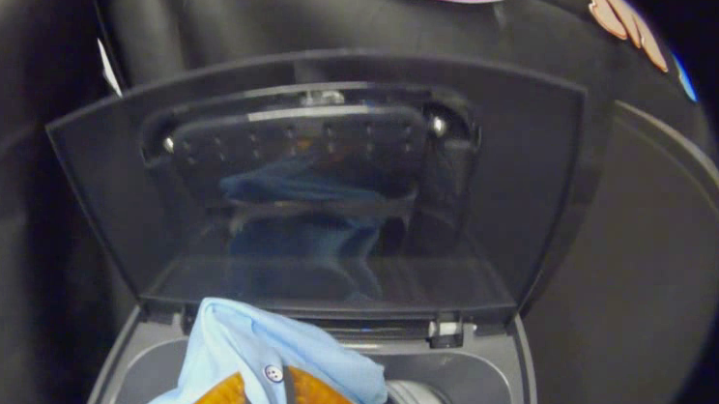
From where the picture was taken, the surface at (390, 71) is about 152 mm away.
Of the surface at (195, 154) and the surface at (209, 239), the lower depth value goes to the surface at (195, 154).
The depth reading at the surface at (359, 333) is 227 mm.
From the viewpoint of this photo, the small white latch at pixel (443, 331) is 230 mm away.
